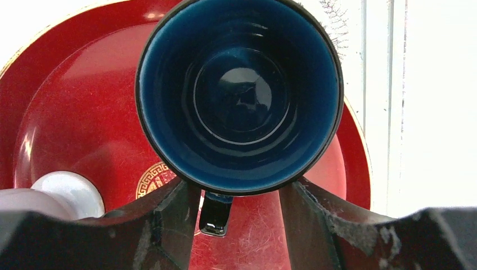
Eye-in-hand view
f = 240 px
Query: Would carrying the navy mug to the red tray at (70, 127) move it farther from the camera or closer to the camera?
A) closer
B) farther
Result: B
Query: Based on the image, should the gripper go left or right to retreat from the red tray at (70, 127)?
A) right
B) left
Result: A
Query: Which direction, right or left, would a robot push the red tray at (70, 127) to get it to the navy mug?
A) left
B) right
Result: B
Query: On screen, must the navy mug move down or up to reach the red tray at (70, 127)?
A) down
B) up
Result: A
